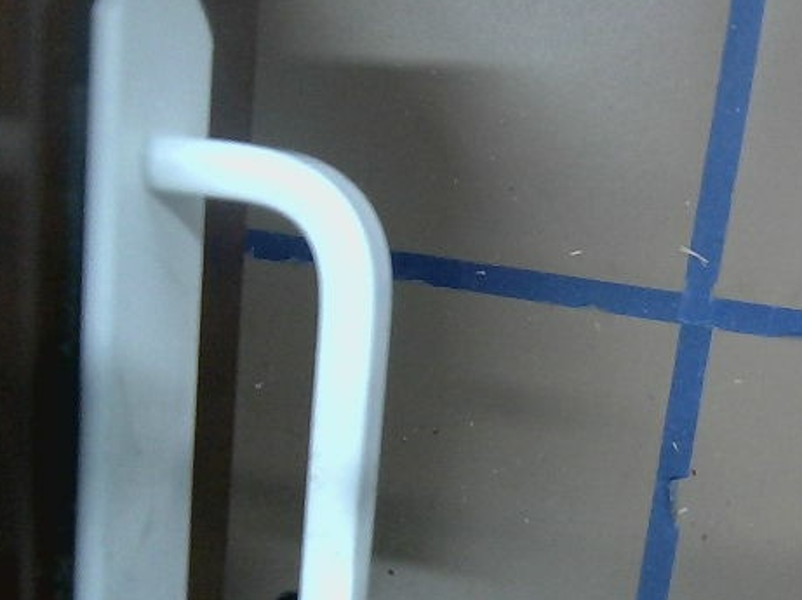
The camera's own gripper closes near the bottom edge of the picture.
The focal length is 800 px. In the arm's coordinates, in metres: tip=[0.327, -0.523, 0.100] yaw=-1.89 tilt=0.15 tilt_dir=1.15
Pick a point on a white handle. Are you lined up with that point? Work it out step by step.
White handle: at (152, 166)
Where the gripper would land: (590, 455)
Error right in the image ≈ -0.063 m
Error up in the image ≈ 0.085 m
Image right, in the arm's axes = (cos(yaw), sin(yaw)) = (cos(-1.89), sin(-1.89)) = (-0.314, -0.949)
Image up, in the arm's axes = (-sin(yaw), cos(yaw)) = (0.949, -0.314)
Move = error right · image right + error up · image up = -0.063 · (-0.314, -0.949) + 0.085 · (0.949, -0.314) = (0.100, 0.033) m
Goal = tip + move = (0.327, -0.523) + (0.100, 0.033) = (0.427, -0.490) m
Distance to move = √(0.100² + 0.033²) = 0.105 m
Lined up (within 0.02 m)? 0.105 ≥ 0.02, so no
